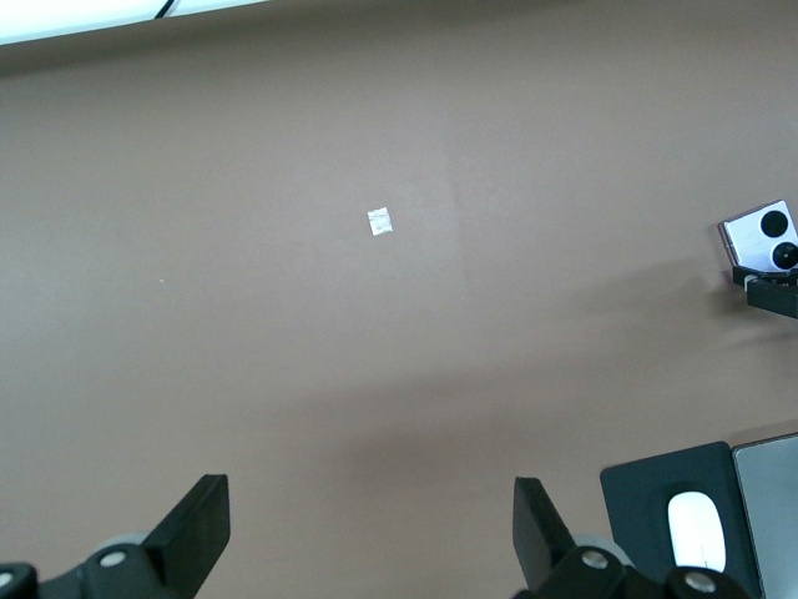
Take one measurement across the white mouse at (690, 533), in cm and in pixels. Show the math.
Actual size ≈ 6.1 cm
Opposite edges: (672, 536), (722, 528)
Size in the image = √((722 - 672)² + (536 - 528)²) = 51 px
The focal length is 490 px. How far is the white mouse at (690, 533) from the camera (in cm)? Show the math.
Depth = focal length × actual size / size in the image = 490 × 6.1 / 51 = 58.6 cm
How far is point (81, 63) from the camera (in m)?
0.581
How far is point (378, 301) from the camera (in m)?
0.589
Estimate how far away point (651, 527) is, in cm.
59.1
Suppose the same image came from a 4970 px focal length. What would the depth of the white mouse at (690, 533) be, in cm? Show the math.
Depth = focal length × actual size / size in the image = 4970 × 6.1 / 51 = 594.5 cm
